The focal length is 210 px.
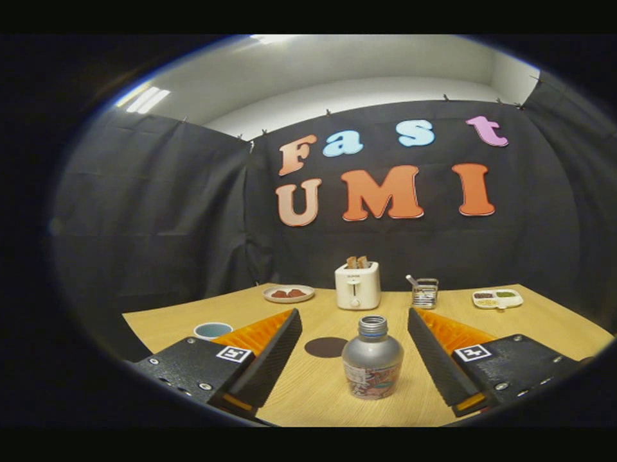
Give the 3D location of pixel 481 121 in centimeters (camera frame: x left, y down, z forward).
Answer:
(-88.2, -71.9, 69.1)

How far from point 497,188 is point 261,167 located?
4.622ft

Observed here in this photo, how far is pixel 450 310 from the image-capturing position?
0.49 meters

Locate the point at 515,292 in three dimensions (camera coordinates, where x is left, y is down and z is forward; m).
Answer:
(-0.692, 0.244, 0.425)

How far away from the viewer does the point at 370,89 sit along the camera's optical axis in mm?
1298

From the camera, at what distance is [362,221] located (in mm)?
1019

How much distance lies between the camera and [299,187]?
48.53 inches

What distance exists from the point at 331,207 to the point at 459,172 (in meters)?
0.69

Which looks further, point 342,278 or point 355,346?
point 342,278

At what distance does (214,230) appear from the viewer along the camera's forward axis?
117.4cm

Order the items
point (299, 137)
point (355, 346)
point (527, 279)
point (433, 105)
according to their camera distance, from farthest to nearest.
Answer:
point (299, 137), point (433, 105), point (527, 279), point (355, 346)

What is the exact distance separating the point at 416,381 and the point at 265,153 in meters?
1.57

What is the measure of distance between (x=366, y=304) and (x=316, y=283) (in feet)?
1.83

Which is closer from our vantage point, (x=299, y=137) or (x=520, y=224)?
(x=520, y=224)

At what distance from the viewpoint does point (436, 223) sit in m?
0.83

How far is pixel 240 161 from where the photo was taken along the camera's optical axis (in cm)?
137.6

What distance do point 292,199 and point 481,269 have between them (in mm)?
1107

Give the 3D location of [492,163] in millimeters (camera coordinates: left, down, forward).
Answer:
(-863, -405, 678)

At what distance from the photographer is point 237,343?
101mm

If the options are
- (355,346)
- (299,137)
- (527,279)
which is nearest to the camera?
(355,346)

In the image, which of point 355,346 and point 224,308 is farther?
point 224,308

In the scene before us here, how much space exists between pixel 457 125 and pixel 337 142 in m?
0.69

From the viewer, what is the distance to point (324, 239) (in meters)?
1.13
